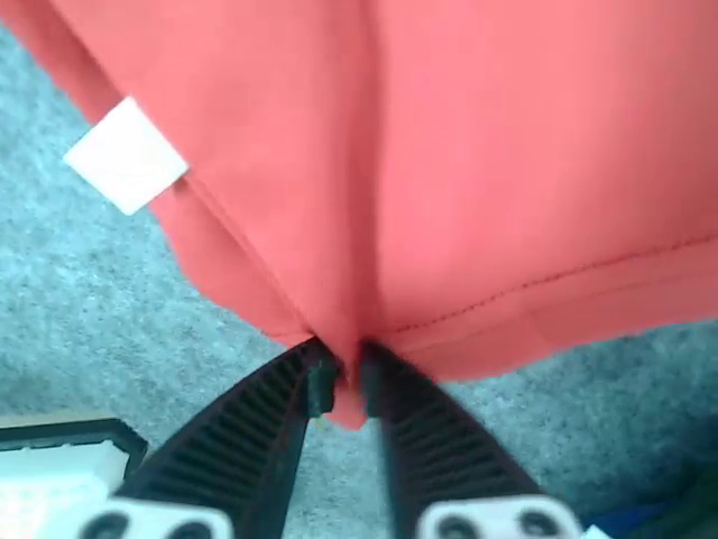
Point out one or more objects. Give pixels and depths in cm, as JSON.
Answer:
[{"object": "white tag", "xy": [126, 156], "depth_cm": 12.7}]

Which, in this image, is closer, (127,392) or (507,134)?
(507,134)

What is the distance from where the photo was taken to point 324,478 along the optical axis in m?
0.187

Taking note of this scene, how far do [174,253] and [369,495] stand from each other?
114 mm

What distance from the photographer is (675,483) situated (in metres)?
0.180

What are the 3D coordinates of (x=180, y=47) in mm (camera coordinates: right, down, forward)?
(-40, -49, 116)

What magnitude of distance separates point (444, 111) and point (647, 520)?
0.151 m

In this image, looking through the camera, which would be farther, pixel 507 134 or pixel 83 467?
pixel 83 467

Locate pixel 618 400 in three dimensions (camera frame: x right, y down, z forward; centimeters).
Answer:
(8.5, 4.4, 16.5)

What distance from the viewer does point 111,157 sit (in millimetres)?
128

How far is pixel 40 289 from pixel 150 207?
5.0 cm

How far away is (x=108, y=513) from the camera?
0.072 metres

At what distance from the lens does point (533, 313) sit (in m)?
0.144

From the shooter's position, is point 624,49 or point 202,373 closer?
point 624,49

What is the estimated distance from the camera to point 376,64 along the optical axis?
0.395ft

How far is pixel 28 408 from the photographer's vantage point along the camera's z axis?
0.176 m

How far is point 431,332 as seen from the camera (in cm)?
14.8

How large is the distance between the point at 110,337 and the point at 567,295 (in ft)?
0.452
